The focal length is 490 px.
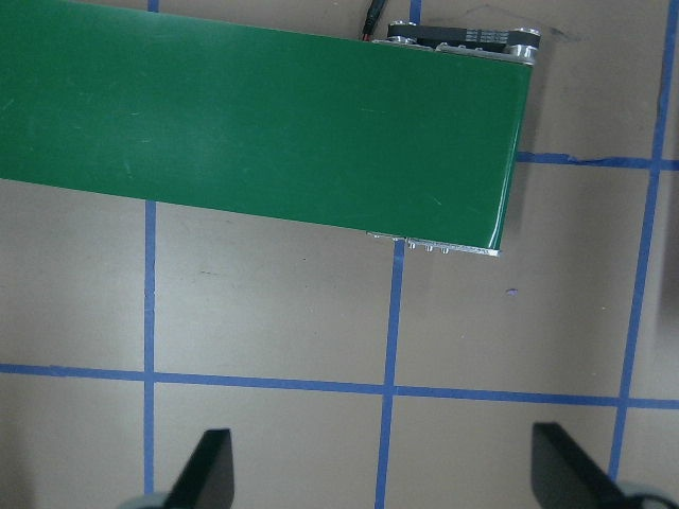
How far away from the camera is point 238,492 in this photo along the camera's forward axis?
519 mm

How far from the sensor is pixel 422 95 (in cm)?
39.5

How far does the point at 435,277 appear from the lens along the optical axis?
1.598ft

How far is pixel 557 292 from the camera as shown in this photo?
48.8 centimetres

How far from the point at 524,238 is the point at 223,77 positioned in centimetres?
31.5

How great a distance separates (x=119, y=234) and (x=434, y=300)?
0.319 m

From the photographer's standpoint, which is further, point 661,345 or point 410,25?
point 661,345

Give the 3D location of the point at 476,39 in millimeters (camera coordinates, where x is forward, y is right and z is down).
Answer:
(396, 106, -171)

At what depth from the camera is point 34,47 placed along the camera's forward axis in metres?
0.399

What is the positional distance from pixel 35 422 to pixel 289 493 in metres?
0.276

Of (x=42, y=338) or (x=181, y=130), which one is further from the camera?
(x=42, y=338)

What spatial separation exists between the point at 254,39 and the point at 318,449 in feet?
1.305

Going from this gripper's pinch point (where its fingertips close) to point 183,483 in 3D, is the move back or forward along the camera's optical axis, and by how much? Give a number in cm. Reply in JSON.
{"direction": "back", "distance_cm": 4.5}

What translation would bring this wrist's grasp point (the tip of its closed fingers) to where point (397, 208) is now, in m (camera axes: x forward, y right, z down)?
(0.245, 0.032, -0.096)

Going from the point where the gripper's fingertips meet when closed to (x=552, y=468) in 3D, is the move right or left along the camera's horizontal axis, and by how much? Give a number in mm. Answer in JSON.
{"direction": "right", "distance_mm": 44}

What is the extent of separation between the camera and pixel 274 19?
1.500 ft

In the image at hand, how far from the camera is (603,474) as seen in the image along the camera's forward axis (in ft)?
0.374

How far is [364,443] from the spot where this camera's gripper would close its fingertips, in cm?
37.8

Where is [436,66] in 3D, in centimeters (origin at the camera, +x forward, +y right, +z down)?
(39.2, 7.2, -14.8)

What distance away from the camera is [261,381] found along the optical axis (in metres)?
0.503

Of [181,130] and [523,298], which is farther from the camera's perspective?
[523,298]

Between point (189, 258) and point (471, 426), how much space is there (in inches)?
13.20

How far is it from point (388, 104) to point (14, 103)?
1.015 ft

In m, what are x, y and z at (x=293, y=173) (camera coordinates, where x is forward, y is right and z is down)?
(0.404, -0.043, -0.064)

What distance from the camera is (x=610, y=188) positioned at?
475 millimetres
